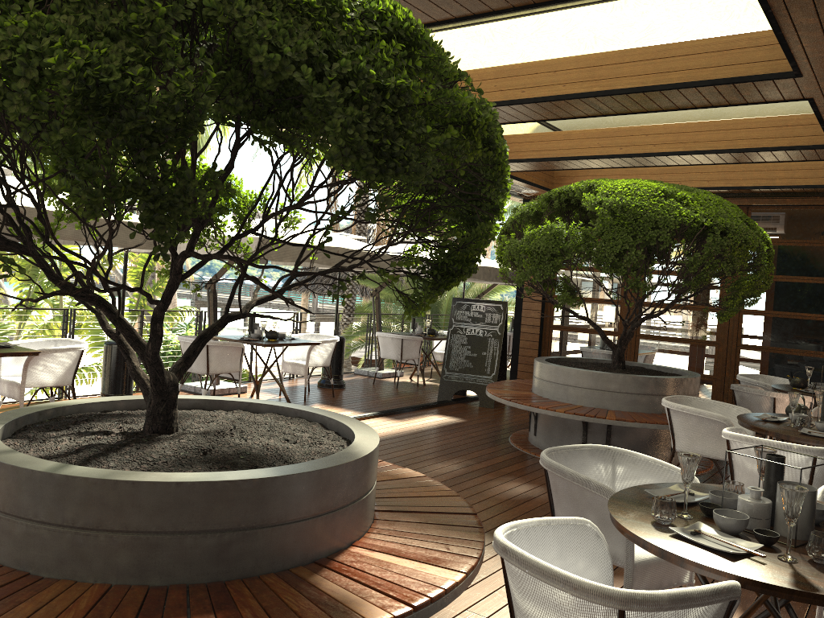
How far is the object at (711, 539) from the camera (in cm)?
231.0
